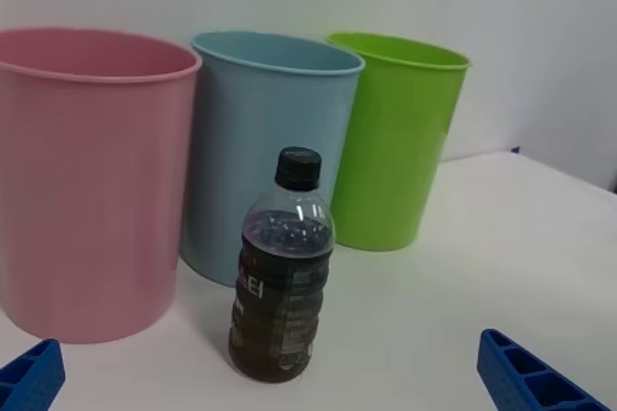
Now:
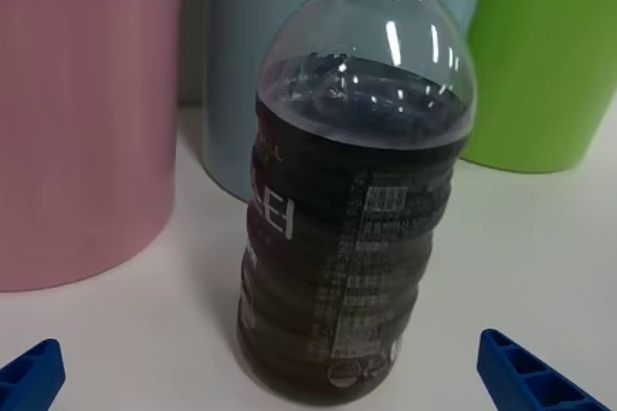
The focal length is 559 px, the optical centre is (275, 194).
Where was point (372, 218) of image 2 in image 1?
[296, 286]
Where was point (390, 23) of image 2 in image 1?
[298, 206]
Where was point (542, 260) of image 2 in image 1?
[388, 302]
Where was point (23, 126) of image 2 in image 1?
[119, 252]
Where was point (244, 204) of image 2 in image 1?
[215, 283]
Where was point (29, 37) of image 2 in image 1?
[129, 210]
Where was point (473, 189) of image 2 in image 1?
[349, 263]
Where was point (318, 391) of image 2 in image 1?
[275, 373]
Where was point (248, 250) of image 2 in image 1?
[237, 305]
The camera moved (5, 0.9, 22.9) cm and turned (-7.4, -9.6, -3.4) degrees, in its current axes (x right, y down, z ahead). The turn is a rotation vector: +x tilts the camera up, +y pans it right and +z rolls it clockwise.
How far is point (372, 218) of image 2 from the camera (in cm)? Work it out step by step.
In image 1: (296, 286)
Lens distortion: small
With the camera's turn undone = (296, 286) rotated by (7.4, 9.6, 3.4) degrees = (387, 218)
Parallax in x = 387 - 372 = 15 px
Pixels from centre = 387 - 275 = 112 px
Depth = (focal length * move right - pixels from centre * move ahead) / parallax = (559 * 5 - 112 * 22.9) / 15 = (2795 - 2564.8) / 15 = 230.2 / 15 = 15.3 cm
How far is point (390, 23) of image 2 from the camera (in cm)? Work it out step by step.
In image 1: (298, 206)
Lens distortion: small
With the camera's turn undone = (298, 206) rotated by (7.4, 9.6, 3.4) degrees = (395, 137)
Parallax in y = 137 - 23 = 114 px
Pixels from centre = 137 - 194 = -57 px
Depth = (focal length * move down - pixels from centre * move ahead) / parallax = (559 * 0.9 - (-57) * 22.9) / 114 = (503.1 - (-1305.3)) / 114 = 1808.4 / 114 = 15.9 cm
